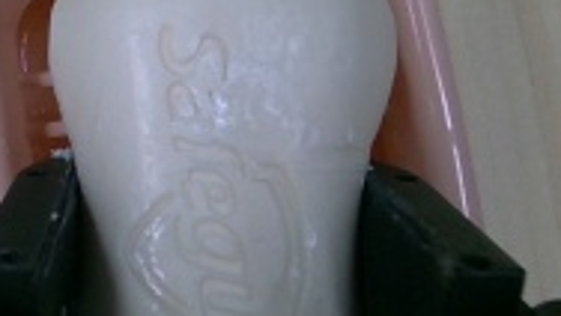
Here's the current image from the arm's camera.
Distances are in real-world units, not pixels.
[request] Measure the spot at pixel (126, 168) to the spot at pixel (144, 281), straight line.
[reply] The 3D distance between the spot at pixel (126, 168) and the spot at pixel (144, 281) comes to 0.5 inches.
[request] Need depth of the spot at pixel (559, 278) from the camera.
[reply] The camera depth at the spot at pixel (559, 278) is 6.3 inches.
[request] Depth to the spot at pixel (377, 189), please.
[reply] The range from the camera to the spot at pixel (377, 189) is 3.2 inches.
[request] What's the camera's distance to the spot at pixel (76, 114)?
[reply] The camera's distance to the spot at pixel (76, 114) comes out to 2.9 inches.
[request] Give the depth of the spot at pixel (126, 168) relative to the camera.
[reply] Judging by eye, the spot at pixel (126, 168) is 2.7 inches from the camera.
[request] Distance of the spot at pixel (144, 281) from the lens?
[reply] Looking through the camera, the spot at pixel (144, 281) is about 2.7 inches away.
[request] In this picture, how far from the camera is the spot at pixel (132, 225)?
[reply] The spot at pixel (132, 225) has a depth from the camera of 2.7 inches.
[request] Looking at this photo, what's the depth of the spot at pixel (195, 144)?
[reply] The range from the camera to the spot at pixel (195, 144) is 2.7 inches.
